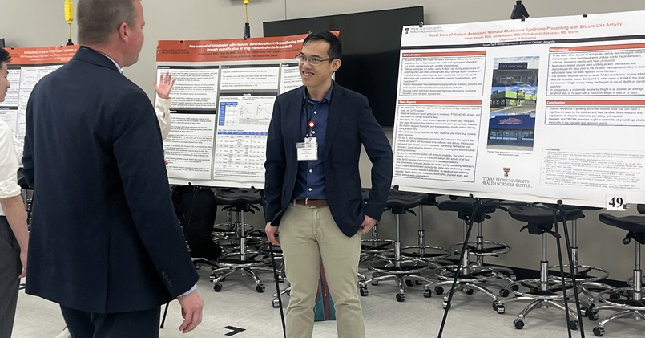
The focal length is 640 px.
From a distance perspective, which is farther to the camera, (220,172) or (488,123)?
(220,172)

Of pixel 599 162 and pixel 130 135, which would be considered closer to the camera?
pixel 130 135

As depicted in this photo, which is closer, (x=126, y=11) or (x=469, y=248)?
(x=126, y=11)

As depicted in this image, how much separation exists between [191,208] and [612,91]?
10.0 feet

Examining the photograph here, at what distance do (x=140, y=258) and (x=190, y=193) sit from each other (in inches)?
160

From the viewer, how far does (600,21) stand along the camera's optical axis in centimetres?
308

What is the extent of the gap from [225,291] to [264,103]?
176cm

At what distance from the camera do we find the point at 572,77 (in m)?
3.13

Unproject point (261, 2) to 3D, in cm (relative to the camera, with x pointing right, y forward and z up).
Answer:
(-64, 677, 176)

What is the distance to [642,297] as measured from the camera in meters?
4.48

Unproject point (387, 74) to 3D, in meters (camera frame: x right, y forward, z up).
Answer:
(0.60, 6.00, 0.88)

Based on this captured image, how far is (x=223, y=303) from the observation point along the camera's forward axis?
189 inches

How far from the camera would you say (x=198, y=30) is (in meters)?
7.19

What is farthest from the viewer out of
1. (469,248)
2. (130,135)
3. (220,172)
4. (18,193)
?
(469,248)

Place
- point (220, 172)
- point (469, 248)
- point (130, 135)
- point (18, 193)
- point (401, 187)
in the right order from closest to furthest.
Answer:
point (130, 135)
point (18, 193)
point (401, 187)
point (220, 172)
point (469, 248)

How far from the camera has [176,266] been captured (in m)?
1.73

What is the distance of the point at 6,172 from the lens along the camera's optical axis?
108 inches

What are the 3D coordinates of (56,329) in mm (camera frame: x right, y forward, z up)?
(-1750, 4228, -1054)

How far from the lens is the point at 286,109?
307 cm

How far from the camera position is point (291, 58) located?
4.09 metres

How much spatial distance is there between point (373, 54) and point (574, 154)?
10.6 feet

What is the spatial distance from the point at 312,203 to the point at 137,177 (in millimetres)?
1335

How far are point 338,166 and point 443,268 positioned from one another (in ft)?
8.99
